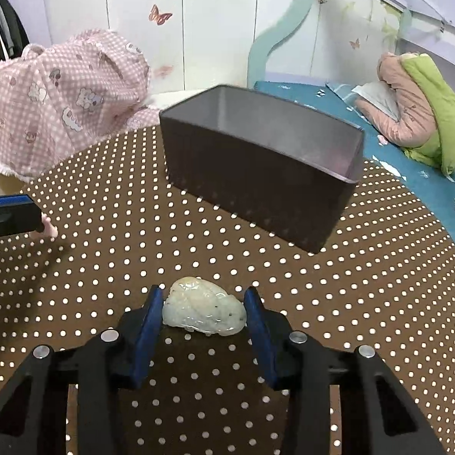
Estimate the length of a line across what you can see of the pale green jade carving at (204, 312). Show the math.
True size ≈ 2.7 cm
Edges: (199, 332), (213, 282)
Size in the image = √((213 - 199)² + (332 - 282)²) = 52 px
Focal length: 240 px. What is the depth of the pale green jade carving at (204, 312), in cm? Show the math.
Depth = focal length · true size / size in the image = 240 · 2.7 / 52 = 12.5 cm
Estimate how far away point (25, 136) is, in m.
0.555
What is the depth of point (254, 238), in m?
0.173
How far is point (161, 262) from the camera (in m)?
0.161
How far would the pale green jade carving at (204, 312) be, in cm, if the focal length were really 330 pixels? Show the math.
Depth = focal length · true size / size in the image = 330 · 2.7 / 52 = 17.1 cm
